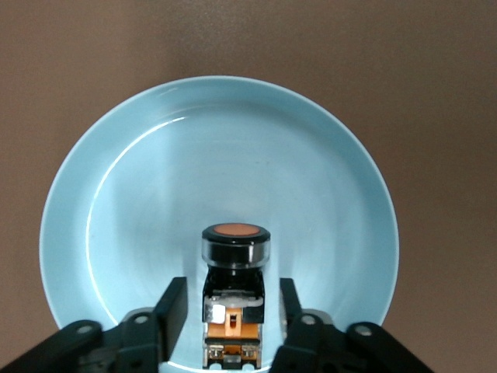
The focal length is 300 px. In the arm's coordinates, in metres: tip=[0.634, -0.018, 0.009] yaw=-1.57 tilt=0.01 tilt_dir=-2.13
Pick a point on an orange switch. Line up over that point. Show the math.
Orange switch: at (234, 268)
Spot straight below the gripper: (232, 303)
Offset right in the picture ~ 0.003 m
Offset up in the picture ~ 0.029 m
Picture right, in the arm's axes = (cos(yaw), sin(yaw)) = (cos(-1.57), sin(-1.57)) = (0.001, -1.000)
Picture up, in the arm's axes = (-sin(yaw), cos(yaw)) = (1.000, 0.001)
Move = offset right * picture right + offset up * picture up = 0.003 * (0.001, -1.000) + 0.029 * (1.000, 0.001) = (0.029, -0.003) m
Target = tip + move = (0.634, -0.018) + (0.029, -0.003) = (0.663, -0.021) m
Distance to move = sqrt(0.029**2 + (-0.003)**2) = 0.029 m
Lined up to begin with (within 0.02 m)? 0.029 >= 0.02, so no
